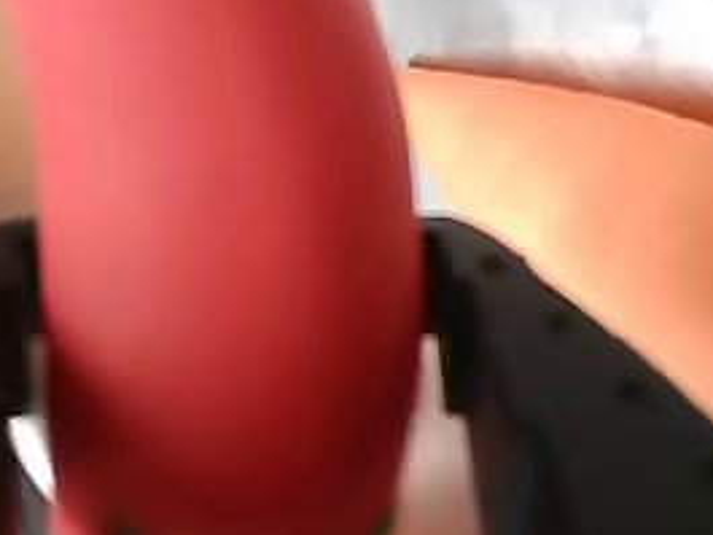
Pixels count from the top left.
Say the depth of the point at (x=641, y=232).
17.7 cm
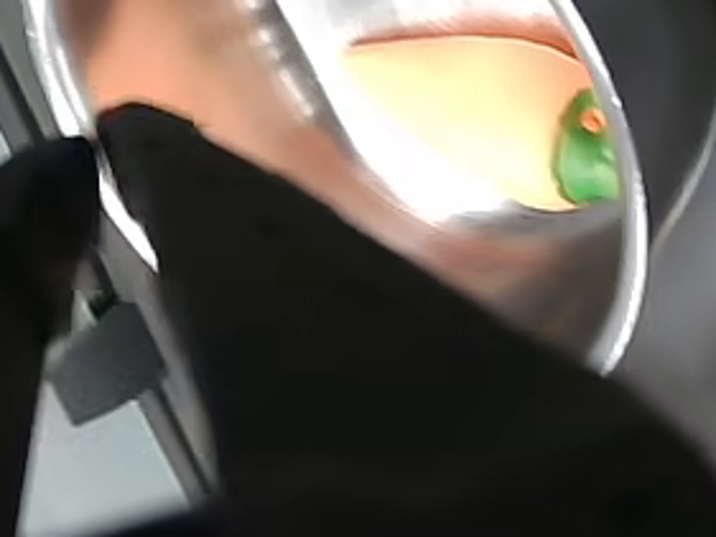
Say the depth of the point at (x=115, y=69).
37.3 cm
